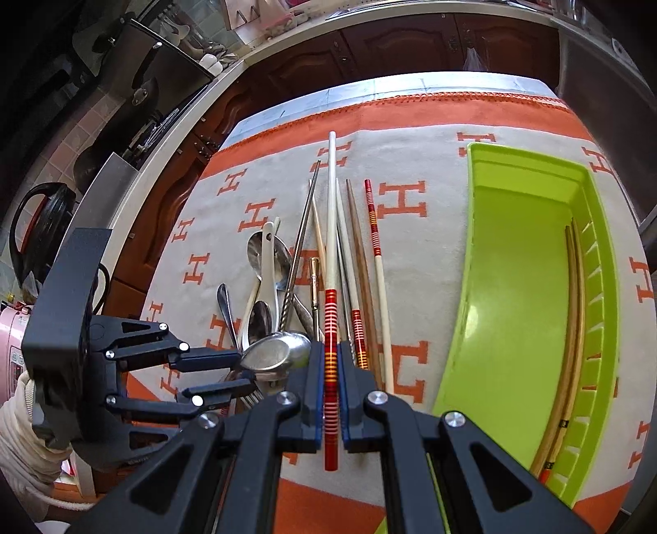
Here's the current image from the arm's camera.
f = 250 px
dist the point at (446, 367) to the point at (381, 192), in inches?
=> ~6.9 inches
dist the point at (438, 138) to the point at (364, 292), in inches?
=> ~7.8 inches
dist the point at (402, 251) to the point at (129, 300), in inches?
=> ~19.7 inches
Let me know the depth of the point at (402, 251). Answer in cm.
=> ~19.9 centimetres
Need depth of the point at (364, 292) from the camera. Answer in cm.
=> ~19.7 centimetres
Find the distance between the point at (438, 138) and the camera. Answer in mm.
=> ~230 millimetres
